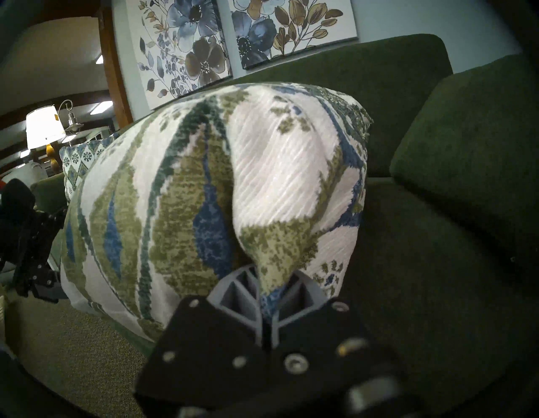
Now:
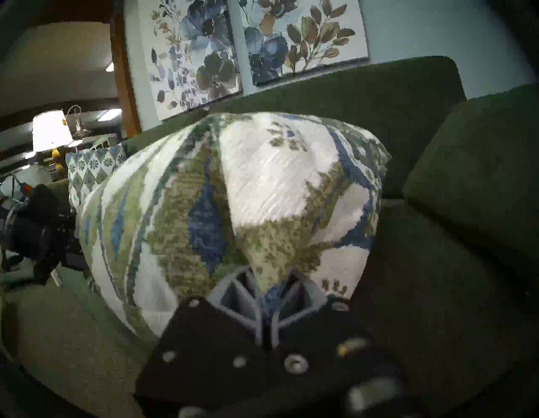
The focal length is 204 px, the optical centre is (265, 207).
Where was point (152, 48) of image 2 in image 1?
[141, 37]
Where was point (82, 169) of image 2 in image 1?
[76, 162]
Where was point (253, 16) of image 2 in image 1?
[240, 1]
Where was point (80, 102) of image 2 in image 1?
[71, 97]
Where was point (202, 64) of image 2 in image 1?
[191, 50]
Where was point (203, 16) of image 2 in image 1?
[190, 3]
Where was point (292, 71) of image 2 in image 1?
[281, 53]
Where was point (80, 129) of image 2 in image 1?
[73, 123]
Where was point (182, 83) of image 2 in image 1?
[172, 70]
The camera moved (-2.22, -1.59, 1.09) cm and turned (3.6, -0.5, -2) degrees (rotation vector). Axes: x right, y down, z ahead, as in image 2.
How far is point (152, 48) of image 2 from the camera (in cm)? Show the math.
Match in image 1: (141, 37)
Lens distortion: too large to triangulate
Depth by eye ≈ 131.5 cm
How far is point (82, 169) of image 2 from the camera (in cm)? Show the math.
Match in image 1: (76, 162)
Lens distortion: too large to triangulate
Depth by eye ≈ 103.5 cm
